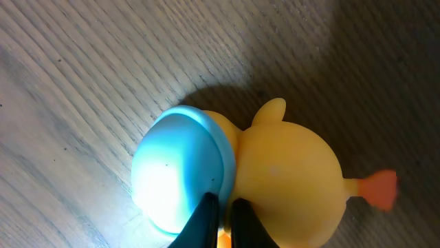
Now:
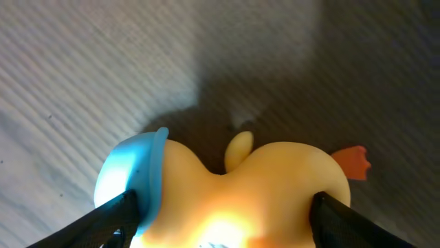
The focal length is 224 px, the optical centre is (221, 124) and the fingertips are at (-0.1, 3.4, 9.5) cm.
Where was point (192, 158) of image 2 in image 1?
[228, 123]
